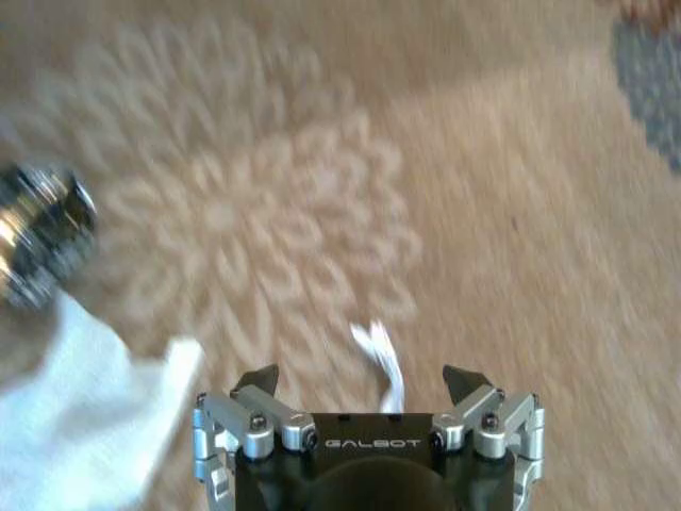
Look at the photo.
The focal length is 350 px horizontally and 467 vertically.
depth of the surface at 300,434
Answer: Relative to the camera, the surface at 300,434 sits at a depth of 13.0 cm.
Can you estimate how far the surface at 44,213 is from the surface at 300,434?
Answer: The real-world distance between the surface at 300,434 and the surface at 44,213 is approximately 29.4 cm.
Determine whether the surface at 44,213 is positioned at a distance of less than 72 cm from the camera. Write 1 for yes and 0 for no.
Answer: 1
